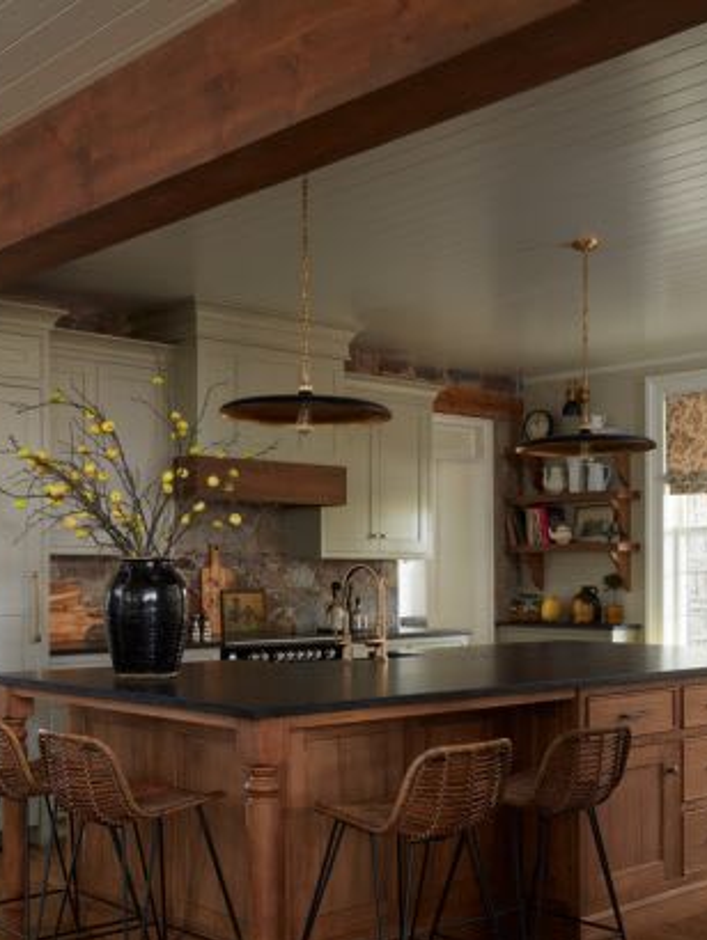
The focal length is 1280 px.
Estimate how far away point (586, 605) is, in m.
8.55
